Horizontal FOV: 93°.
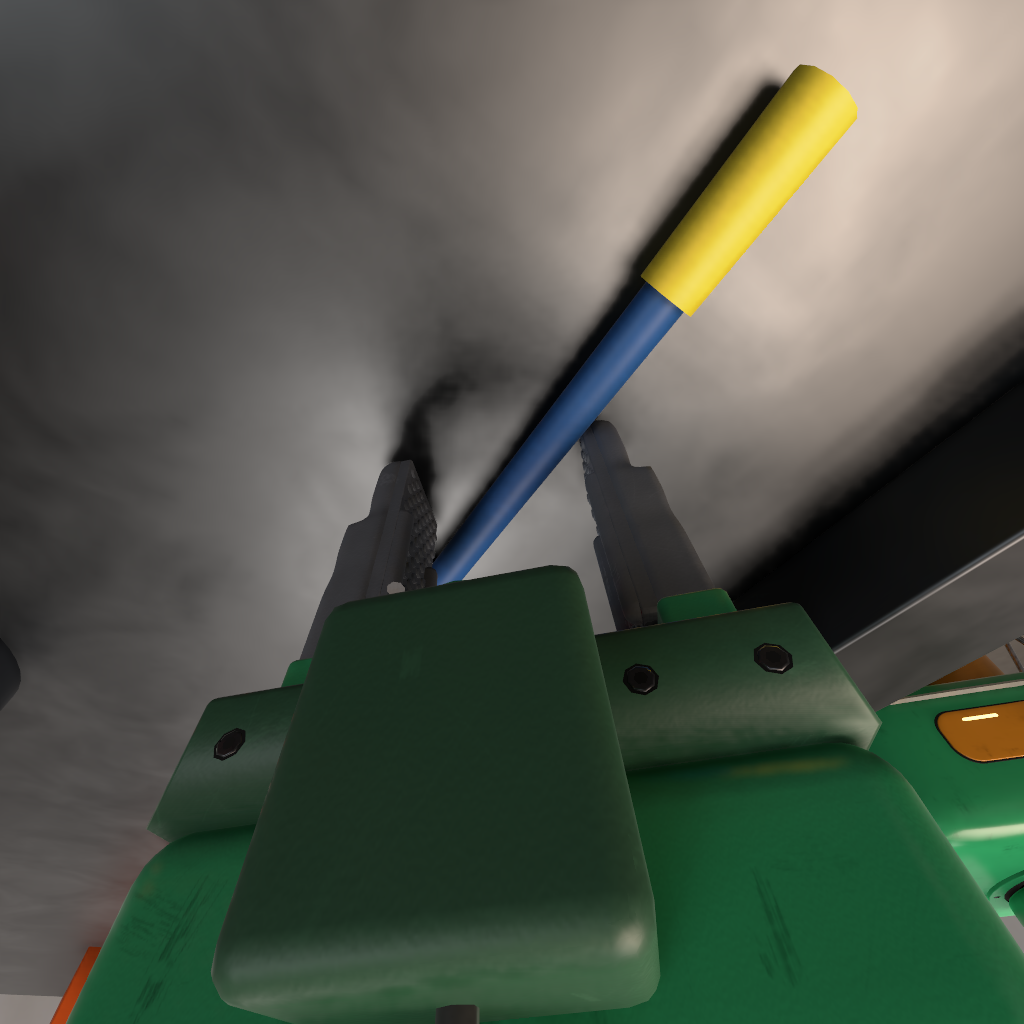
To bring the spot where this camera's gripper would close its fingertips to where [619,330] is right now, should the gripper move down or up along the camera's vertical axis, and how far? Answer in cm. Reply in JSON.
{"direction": "up", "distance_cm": 3.4}

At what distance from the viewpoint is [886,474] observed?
6.47 inches

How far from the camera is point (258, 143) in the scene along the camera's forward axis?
0.339ft

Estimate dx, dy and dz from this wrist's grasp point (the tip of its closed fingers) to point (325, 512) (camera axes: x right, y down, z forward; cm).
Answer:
(-6.0, 1.1, 0.5)

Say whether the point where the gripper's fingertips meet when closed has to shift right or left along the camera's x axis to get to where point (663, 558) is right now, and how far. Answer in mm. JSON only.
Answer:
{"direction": "right", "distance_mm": 33}

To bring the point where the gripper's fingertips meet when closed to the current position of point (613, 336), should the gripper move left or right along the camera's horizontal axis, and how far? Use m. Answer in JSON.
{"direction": "right", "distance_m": 0.029}

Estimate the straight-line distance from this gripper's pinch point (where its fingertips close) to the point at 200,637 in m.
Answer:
0.146

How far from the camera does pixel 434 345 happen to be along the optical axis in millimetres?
131

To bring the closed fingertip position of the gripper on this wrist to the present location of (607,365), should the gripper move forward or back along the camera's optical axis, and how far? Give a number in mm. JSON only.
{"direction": "back", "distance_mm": 35}

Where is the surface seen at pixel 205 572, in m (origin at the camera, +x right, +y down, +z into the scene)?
(-0.113, 0.022, 0.177)

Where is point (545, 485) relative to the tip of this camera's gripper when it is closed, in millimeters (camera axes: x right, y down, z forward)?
(14, 2, 3)

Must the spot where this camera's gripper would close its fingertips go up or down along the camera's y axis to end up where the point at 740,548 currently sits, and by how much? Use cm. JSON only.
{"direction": "down", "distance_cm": 2.5}

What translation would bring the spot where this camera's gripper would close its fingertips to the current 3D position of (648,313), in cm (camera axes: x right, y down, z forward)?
(3.6, -3.7, -4.2)

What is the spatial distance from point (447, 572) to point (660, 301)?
0.105m

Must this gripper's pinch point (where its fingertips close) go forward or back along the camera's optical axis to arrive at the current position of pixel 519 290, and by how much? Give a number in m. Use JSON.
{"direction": "back", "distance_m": 0.034}

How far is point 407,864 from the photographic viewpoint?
0.115 ft

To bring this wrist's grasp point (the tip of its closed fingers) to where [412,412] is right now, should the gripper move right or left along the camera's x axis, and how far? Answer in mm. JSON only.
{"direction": "left", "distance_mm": 27}

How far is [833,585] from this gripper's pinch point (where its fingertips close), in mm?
120
